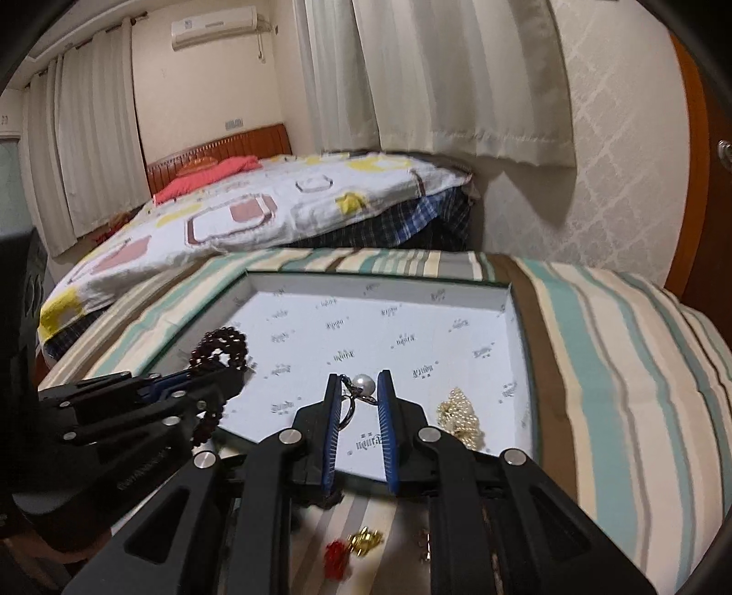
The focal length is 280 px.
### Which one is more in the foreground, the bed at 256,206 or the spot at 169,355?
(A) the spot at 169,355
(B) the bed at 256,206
A

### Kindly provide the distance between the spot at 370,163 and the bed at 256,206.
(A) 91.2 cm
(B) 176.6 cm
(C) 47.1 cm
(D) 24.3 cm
C

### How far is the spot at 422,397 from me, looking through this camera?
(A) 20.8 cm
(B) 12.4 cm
A

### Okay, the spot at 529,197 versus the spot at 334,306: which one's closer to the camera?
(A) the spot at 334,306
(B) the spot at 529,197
A

